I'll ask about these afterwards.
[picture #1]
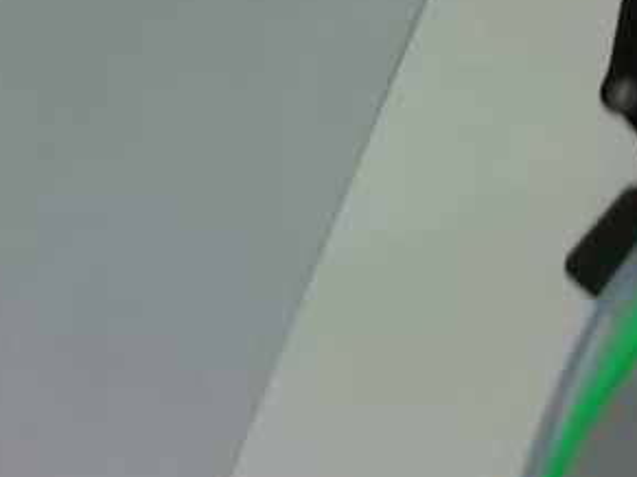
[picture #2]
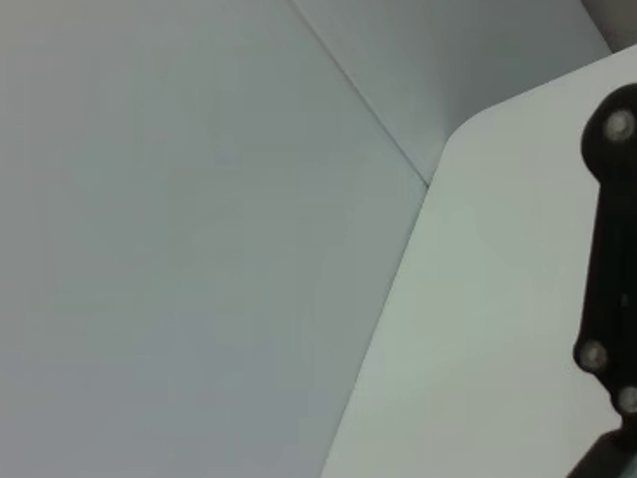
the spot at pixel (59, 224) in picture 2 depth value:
43.6cm
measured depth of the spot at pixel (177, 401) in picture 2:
47.3cm
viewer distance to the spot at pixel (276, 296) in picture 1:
54.7cm
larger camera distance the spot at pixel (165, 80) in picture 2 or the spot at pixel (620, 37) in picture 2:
the spot at pixel (620, 37) in picture 2
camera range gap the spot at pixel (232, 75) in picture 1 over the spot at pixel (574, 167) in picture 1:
7.6cm
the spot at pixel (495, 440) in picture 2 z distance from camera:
43.0cm
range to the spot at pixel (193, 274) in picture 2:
49.0cm
